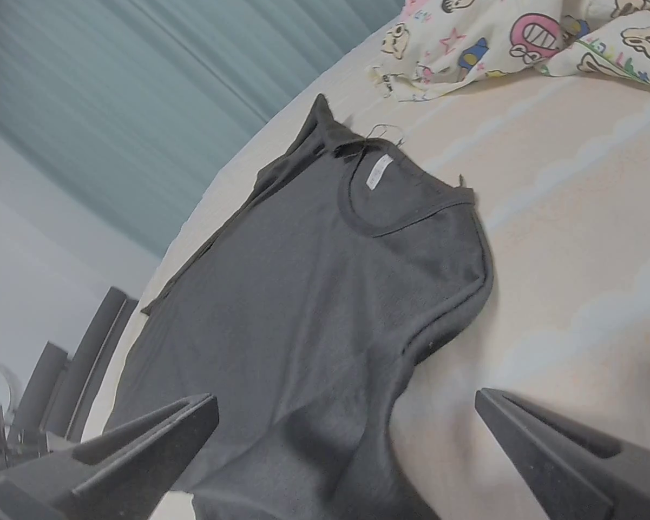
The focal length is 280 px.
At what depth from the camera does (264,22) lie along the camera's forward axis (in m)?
1.171

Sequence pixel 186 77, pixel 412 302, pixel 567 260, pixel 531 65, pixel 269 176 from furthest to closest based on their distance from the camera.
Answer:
pixel 186 77
pixel 269 176
pixel 531 65
pixel 412 302
pixel 567 260

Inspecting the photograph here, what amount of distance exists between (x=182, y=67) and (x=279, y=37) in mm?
597

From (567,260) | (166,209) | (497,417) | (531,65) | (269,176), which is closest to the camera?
(497,417)

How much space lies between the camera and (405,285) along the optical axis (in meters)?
0.148

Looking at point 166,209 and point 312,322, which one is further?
point 166,209

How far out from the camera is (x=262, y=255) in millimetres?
306

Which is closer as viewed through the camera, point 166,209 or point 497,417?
point 497,417

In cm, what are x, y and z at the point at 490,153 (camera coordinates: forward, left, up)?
(16.0, -10.8, 7.0)

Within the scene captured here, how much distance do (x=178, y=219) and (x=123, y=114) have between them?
90.6 cm

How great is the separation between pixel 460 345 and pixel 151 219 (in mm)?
2532

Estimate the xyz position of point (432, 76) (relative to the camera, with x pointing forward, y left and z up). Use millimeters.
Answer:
(235, -105, 183)

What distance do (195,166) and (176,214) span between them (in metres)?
0.504

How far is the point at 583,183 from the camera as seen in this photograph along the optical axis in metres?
0.102

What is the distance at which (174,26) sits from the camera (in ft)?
3.774

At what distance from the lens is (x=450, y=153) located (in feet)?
0.615

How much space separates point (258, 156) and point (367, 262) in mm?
697

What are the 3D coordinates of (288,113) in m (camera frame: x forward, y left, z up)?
(0.931, 0.133, 0.523)

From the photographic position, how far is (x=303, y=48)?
4.141ft

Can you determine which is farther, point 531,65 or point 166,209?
point 166,209

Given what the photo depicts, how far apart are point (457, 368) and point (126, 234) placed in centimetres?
280.8

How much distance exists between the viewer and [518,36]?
5.48 inches

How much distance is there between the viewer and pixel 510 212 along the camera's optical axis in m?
0.127
